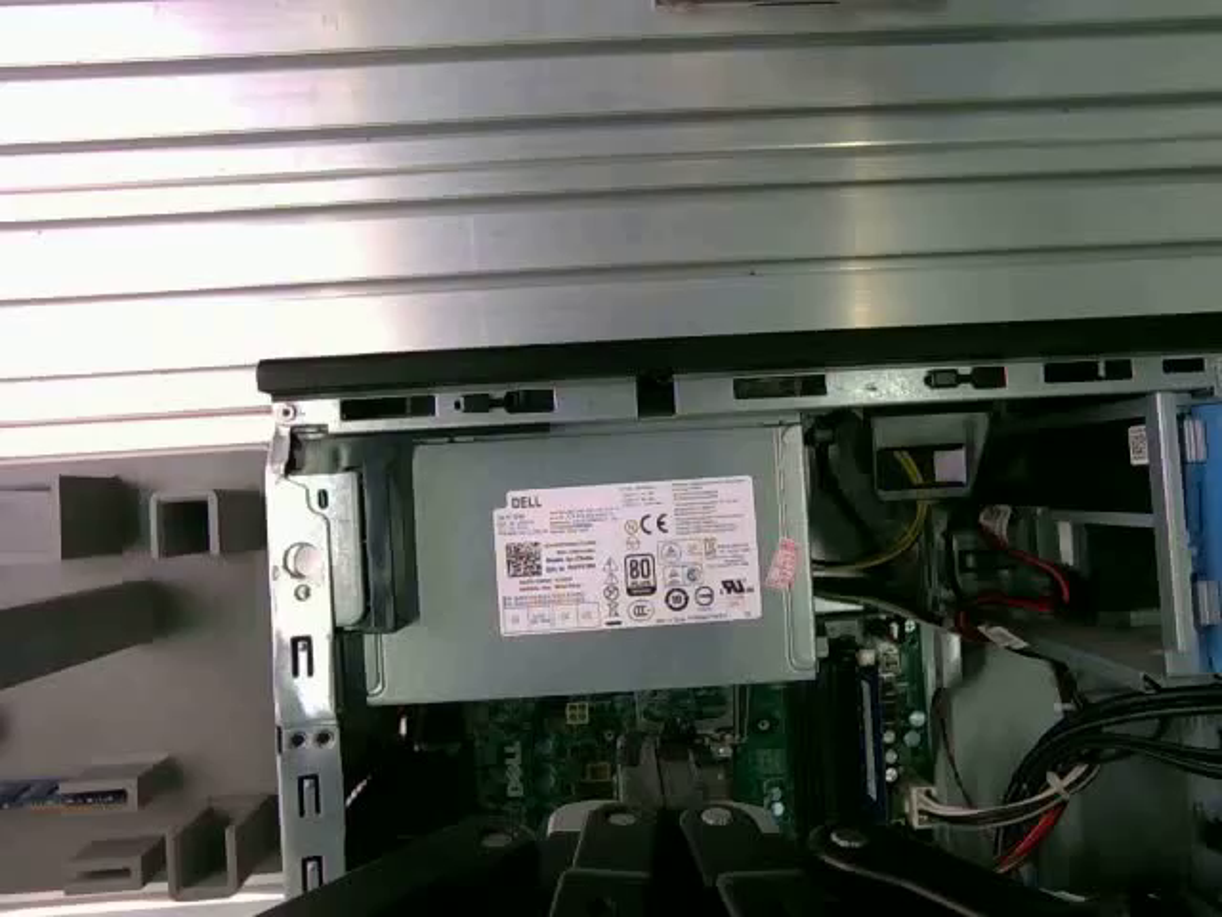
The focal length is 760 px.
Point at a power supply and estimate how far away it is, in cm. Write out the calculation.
Position in the image: (594, 575)
Opposite edges: (417, 571), (804, 547)
Apparent span = sqrt((804 - 417)^2 + (571 - 547)^2) = 388 px
Actual span: about 11.4 cm
Depth = focal length * actual span / apparent span = 760 * 11.4 / 388 = 22.3 cm
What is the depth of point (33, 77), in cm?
38.4
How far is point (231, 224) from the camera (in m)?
0.384
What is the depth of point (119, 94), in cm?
38.5
